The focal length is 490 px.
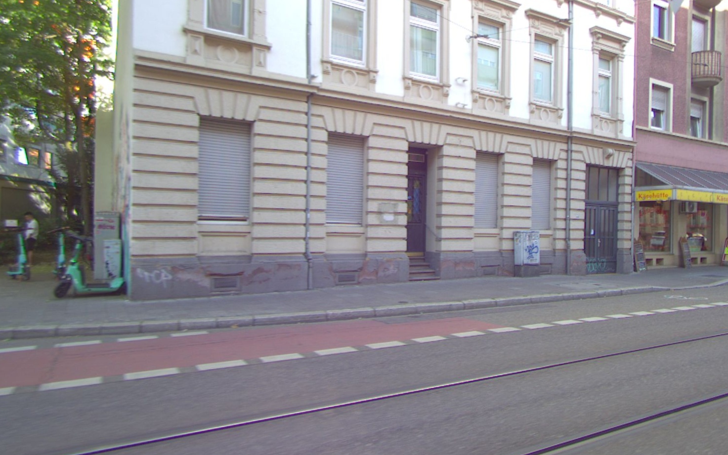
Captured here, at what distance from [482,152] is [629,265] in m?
7.50

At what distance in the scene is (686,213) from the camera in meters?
19.2

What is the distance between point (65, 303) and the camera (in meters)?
8.75

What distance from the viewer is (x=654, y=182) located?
1613 cm

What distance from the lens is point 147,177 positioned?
372 inches

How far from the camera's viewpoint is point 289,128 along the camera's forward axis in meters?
10.8

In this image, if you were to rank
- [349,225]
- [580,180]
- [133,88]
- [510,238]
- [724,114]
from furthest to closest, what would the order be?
[724,114], [580,180], [510,238], [349,225], [133,88]

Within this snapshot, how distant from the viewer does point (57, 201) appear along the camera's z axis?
1108 inches

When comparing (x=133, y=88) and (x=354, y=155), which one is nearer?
(x=133, y=88)

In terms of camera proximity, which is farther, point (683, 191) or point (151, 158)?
point (683, 191)

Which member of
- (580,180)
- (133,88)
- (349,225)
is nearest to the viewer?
(133,88)

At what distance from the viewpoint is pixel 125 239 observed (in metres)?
9.52

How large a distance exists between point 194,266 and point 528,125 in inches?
397

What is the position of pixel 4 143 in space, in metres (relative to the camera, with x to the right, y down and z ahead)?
(-21.43, -4.83, 29.66)

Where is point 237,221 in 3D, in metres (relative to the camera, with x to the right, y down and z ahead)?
(-2.73, -0.14, 10.63)

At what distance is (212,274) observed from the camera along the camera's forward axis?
33.1ft

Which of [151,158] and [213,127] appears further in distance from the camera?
[213,127]

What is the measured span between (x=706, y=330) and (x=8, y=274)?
14.5 metres

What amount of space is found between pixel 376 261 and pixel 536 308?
13.6ft

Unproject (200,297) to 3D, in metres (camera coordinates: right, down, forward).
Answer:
(-3.17, 1.30, 9.56)

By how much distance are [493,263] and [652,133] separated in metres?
9.01

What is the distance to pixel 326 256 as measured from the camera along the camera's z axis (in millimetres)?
11484

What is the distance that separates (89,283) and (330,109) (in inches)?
242
